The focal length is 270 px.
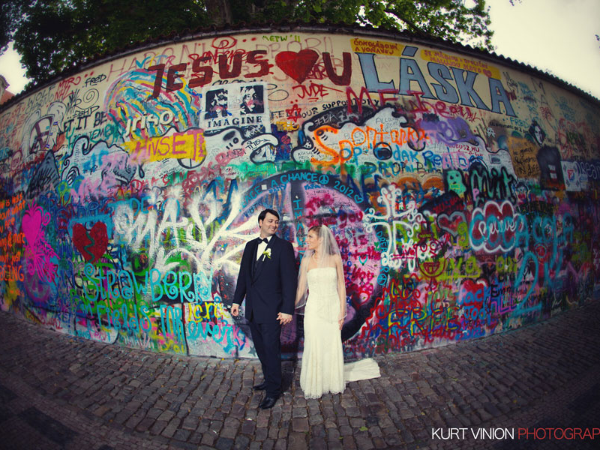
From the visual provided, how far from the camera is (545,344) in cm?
456

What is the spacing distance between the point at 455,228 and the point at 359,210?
1753 mm

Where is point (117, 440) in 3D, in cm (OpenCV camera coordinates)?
(-178, 210, 258)

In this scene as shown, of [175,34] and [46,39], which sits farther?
[46,39]

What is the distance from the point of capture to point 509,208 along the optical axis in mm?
5247

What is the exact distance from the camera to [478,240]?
16.0 ft

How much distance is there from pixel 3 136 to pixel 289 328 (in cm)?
893

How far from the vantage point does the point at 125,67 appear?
5195mm

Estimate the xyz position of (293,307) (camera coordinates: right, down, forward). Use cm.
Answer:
(-8, 94, 313)

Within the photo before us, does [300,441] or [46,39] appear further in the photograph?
[46,39]

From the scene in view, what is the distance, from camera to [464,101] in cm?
535

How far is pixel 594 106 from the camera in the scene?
812 cm

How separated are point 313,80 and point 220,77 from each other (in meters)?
1.61

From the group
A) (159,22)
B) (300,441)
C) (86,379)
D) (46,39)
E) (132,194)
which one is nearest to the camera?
(300,441)

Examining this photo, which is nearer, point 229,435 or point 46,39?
point 229,435

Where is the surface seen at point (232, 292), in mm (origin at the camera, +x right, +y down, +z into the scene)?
(-1074, 1055, 4250)

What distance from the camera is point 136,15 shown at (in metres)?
7.74

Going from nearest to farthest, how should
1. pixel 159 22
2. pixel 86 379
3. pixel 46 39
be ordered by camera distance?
1. pixel 86 379
2. pixel 159 22
3. pixel 46 39

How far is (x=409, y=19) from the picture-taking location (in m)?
11.0

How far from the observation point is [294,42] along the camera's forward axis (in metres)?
4.88

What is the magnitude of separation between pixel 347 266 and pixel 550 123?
623 cm

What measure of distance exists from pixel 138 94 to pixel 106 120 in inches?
31.6

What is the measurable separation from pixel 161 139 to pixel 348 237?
3.60m
